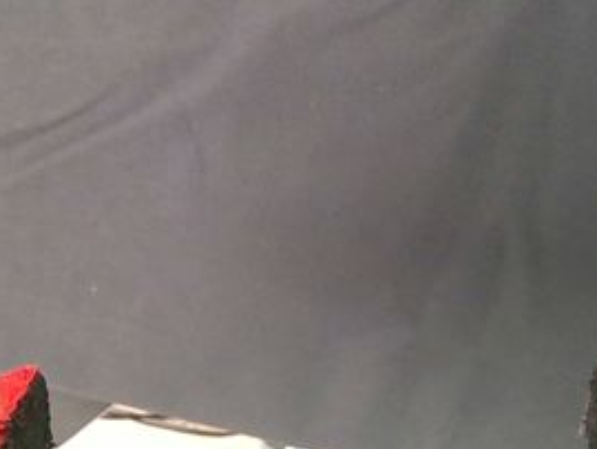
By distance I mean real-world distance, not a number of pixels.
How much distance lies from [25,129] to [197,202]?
4.6 centimetres

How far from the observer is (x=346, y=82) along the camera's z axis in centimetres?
20.0

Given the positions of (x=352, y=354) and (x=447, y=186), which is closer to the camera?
(x=447, y=186)

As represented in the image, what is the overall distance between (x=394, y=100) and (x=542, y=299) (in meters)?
0.07

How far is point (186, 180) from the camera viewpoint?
0.697 feet

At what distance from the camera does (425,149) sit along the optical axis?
0.679ft

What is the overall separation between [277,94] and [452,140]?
0.04 m

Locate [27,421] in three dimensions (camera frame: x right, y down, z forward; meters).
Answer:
(-0.029, 0.021, 0.090)

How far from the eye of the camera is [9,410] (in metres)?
0.09

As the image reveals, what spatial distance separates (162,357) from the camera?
9.39 inches

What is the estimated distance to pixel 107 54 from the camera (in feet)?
0.65

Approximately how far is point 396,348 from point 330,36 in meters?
0.09

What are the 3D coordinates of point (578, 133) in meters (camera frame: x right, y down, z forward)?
(0.065, -0.022, 0.204)

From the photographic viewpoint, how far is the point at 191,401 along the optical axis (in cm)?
24.5

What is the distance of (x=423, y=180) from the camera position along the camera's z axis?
211 mm

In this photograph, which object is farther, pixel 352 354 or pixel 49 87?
pixel 352 354

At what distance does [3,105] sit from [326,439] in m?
0.13

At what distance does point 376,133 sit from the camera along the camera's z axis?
20.6 centimetres

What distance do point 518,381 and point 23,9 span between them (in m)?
0.16

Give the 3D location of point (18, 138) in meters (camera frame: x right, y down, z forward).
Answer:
(-0.070, -0.021, 0.207)
